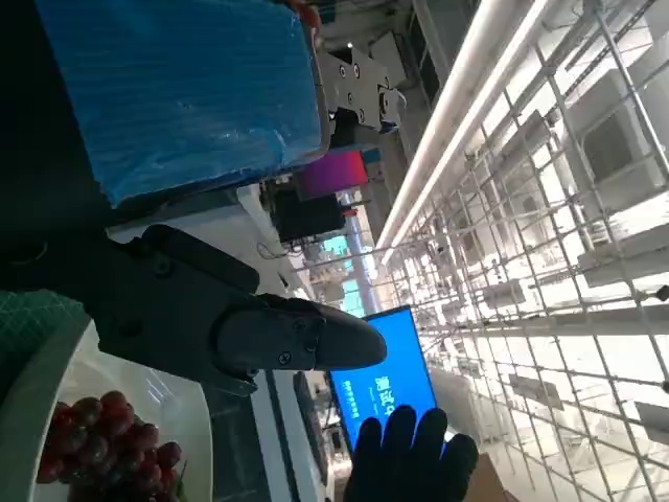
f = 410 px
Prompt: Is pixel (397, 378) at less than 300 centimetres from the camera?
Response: Yes

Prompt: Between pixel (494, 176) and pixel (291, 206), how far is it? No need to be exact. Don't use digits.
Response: Two hundred sixty-six centimetres

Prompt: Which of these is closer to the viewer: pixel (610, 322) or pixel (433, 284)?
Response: Pixel (610, 322)

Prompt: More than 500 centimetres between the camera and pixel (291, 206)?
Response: No

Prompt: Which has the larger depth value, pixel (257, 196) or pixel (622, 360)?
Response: Pixel (622, 360)

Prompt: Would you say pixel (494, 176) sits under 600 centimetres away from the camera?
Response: Yes

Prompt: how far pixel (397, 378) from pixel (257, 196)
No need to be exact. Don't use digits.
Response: Eighty-eight centimetres

